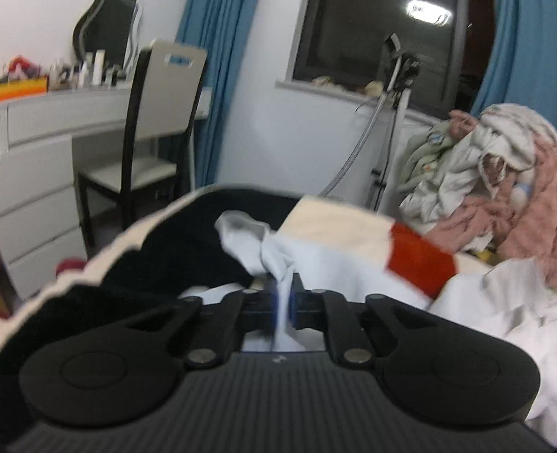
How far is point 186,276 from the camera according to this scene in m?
0.174

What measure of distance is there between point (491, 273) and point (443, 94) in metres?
1.347

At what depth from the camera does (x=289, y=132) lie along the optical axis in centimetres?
138.9

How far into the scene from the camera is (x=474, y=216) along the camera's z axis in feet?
2.346

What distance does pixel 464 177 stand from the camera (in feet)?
2.438

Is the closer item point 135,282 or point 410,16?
point 135,282

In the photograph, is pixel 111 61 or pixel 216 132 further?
pixel 216 132

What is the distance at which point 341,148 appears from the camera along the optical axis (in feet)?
4.305

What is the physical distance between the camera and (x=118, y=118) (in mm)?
805

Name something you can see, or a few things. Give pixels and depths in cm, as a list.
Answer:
- shirt (273, 252): 15.9 cm
- stand (394, 101): 88.1 cm
- chair (147, 137): 82.4 cm

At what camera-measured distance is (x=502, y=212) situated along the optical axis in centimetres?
66.3

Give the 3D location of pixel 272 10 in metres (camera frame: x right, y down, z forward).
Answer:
(-0.036, -1.215, 1.134)

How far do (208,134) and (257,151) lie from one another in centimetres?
30.1

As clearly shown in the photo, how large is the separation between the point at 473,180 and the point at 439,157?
214 millimetres

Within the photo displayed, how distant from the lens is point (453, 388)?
44 mm

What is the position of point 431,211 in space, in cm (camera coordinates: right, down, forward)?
(53.3, -4.8, 81.5)

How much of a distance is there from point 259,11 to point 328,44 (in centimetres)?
44.7
